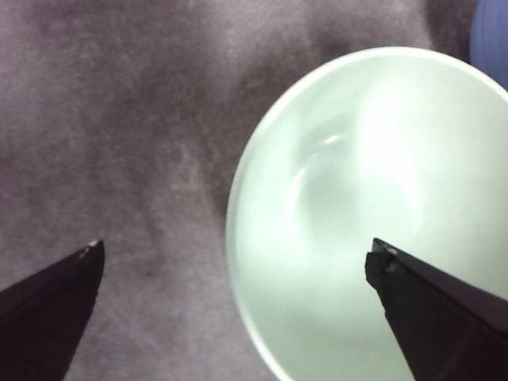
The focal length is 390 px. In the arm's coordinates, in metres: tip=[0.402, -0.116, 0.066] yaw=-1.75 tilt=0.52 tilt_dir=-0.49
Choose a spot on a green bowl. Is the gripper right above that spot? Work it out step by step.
Green bowl: at (371, 217)
Where the gripper would land: (236, 253)
Offset right in the image ≈ 0.078 m
Offset up in the image ≈ 0.013 m
Image right, in the arm's axes = (cos(yaw), sin(yaw)) = (cos(-1.75), sin(-1.75)) = (-0.178, -0.984)
Image up, in the arm's axes = (-sin(yaw), cos(yaw)) = (0.984, -0.178)
Move = offset right × image right + offset up × image up = 0.078 × (-0.178, -0.984) + 0.013 × (0.984, -0.178) = (-0.001, -0.079) m
New position = tip + move = (0.402, -0.116) + (-0.001, -0.079) = (0.401, -0.195) m
Length of the move = √((-0.001)² + (-0.079)²) = 0.079 m
Lined up (within 0.02 m)? 0.079 ≥ 0.02, so no
